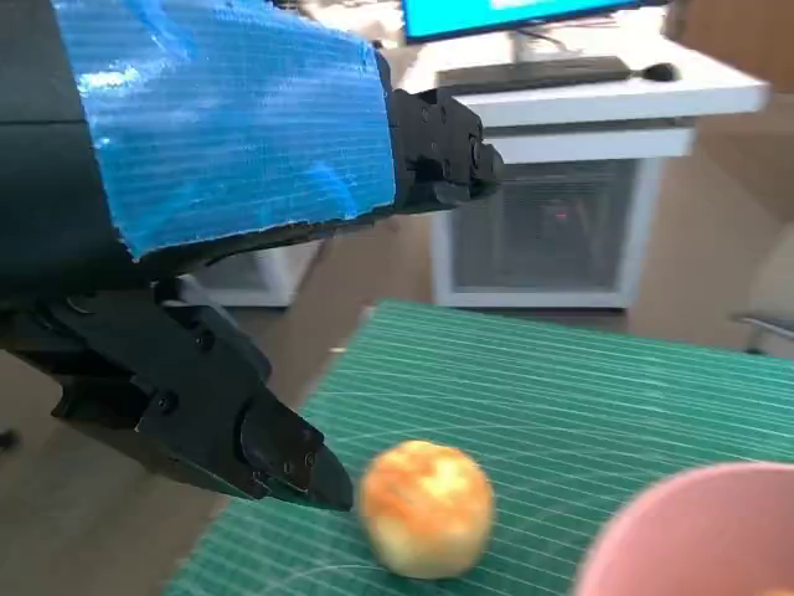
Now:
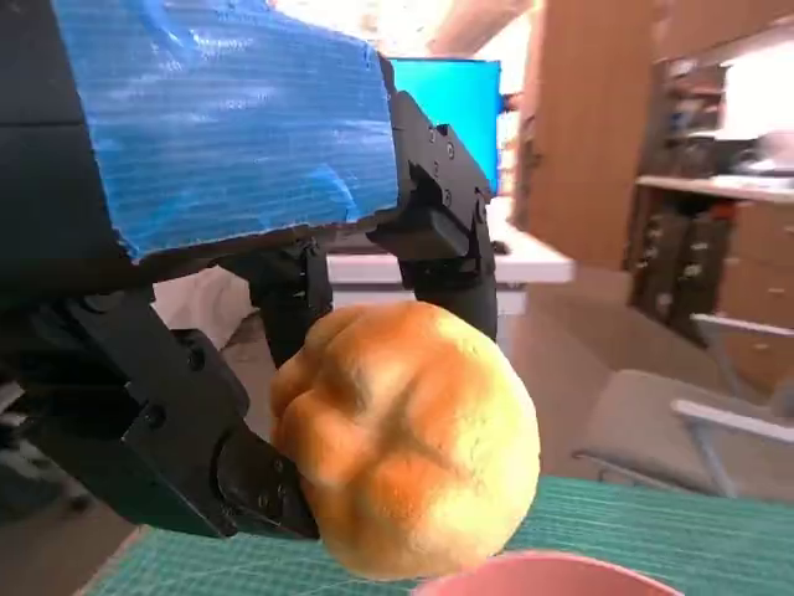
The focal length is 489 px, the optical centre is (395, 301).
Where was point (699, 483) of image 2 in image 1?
out of view
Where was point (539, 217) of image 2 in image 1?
[701, 31]
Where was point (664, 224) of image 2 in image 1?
out of view
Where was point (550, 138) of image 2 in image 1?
out of view
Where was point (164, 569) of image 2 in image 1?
[333, 427]
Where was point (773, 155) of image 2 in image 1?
out of view
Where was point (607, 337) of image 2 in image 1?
[776, 179]
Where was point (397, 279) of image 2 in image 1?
[532, 121]
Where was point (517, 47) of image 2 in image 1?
out of view
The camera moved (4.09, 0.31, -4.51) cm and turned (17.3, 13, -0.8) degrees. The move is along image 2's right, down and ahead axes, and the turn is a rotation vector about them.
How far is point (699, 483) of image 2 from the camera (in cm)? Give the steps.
Same point in image 1: out of view, so can't triangulate
Estimated depth ≈ 86.2 cm
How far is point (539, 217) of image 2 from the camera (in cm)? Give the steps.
Same point in image 1: (701, 31)
Lens distortion: small
Without the rotation = (701, 31) rotated by (-17.3, -13, 0.8) degrees = (544, 220)
Disparity in x = 544 − 539 = 5 px, too small to triangulate
Estimated depth ≈ 414.1 cm
